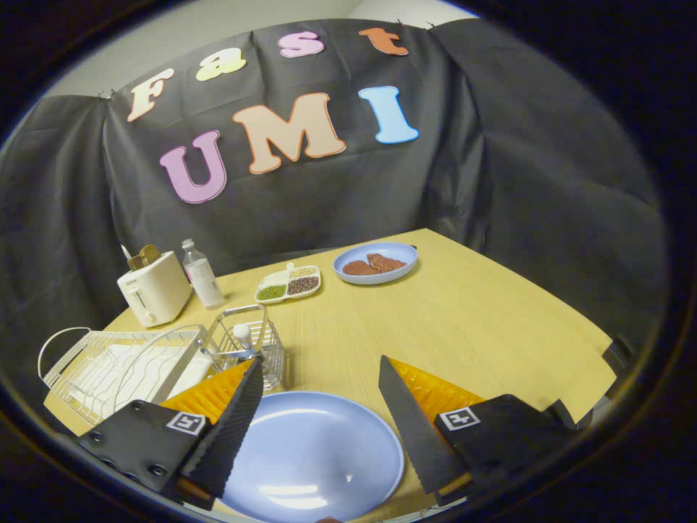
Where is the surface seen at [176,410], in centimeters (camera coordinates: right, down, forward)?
(-6.6, 6.7, 5.6)

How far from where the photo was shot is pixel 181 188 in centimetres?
76.6

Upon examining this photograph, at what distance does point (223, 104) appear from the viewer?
26.27 inches

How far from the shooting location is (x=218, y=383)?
96 millimetres

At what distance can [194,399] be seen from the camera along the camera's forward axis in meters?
0.075

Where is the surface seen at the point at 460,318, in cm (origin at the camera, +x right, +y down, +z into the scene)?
(18.9, 10.5, 35.4)

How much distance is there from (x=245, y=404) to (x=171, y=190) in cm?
105.1

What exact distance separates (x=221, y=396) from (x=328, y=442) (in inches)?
7.00

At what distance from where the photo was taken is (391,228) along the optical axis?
2.982 ft

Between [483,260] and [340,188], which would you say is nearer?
[483,260]

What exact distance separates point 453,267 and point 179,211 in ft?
3.341

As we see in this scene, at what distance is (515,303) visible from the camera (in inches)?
13.69

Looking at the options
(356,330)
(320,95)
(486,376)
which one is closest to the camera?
(486,376)

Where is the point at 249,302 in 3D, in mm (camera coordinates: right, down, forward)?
(-238, 113, 532)

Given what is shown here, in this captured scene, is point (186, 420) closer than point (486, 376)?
Yes

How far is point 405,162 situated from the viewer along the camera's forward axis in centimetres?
82.7

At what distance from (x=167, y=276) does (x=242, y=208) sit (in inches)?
17.15

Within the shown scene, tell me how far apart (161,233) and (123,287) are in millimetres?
519

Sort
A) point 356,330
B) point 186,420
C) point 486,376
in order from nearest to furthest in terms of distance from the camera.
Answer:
point 186,420 < point 486,376 < point 356,330

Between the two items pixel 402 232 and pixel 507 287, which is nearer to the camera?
pixel 507 287

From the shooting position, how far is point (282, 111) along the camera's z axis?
0.725 metres

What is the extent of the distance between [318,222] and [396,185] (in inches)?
13.41

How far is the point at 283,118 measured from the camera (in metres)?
0.736
